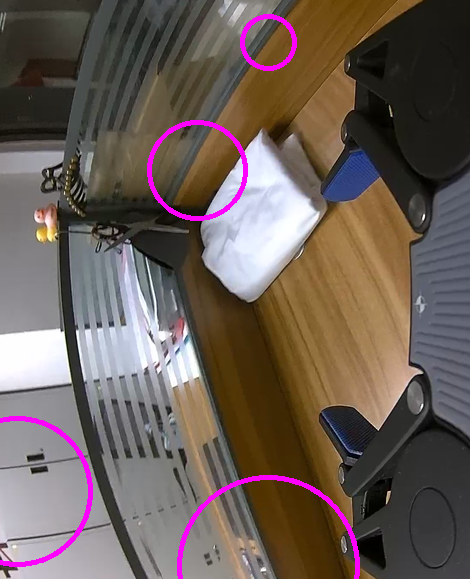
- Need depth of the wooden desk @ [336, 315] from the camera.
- 381 mm.
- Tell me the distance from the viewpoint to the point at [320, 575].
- 315 mm.
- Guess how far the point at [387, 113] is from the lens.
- 75 mm.
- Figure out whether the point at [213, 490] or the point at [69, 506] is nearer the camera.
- The point at [213, 490].
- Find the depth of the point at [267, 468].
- 401 mm.
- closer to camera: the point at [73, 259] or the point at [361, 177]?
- The point at [361, 177].
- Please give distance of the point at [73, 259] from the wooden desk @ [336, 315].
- 419 mm.
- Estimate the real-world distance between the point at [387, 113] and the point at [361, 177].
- 29 mm.
